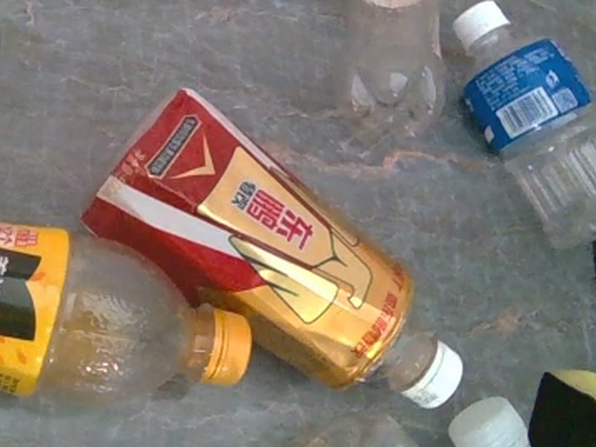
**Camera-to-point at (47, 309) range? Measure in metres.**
0.217

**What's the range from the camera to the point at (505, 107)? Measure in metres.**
0.411

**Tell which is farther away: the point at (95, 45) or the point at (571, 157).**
point at (571, 157)

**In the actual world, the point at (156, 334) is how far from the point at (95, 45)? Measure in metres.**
0.169

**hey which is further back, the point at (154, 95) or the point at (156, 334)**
point at (154, 95)

